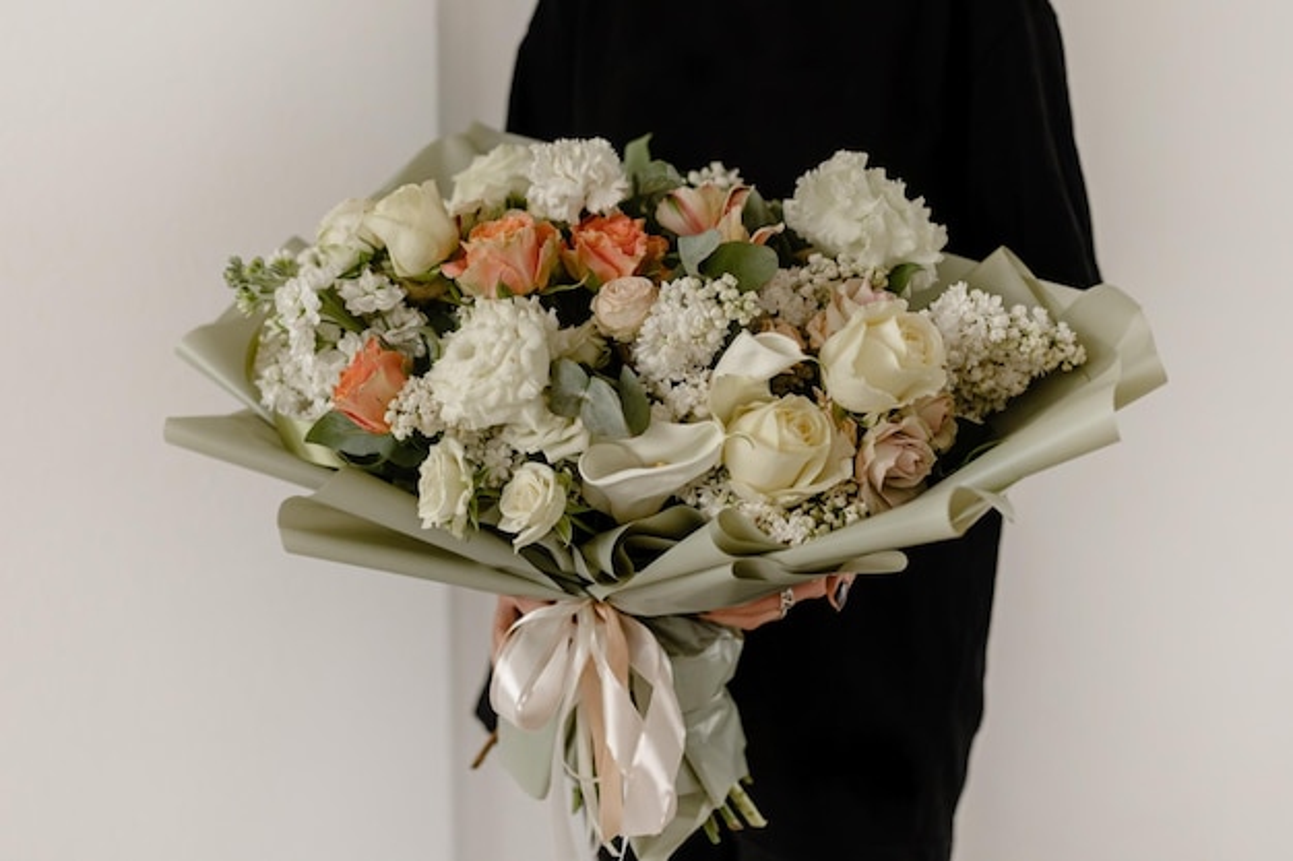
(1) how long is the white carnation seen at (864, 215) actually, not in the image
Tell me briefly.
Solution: The actual length of the white carnation seen at (864, 215) is close to 80 mm.
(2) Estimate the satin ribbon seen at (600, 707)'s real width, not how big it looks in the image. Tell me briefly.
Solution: The satin ribbon seen at (600, 707) is approximately 83 mm in width.
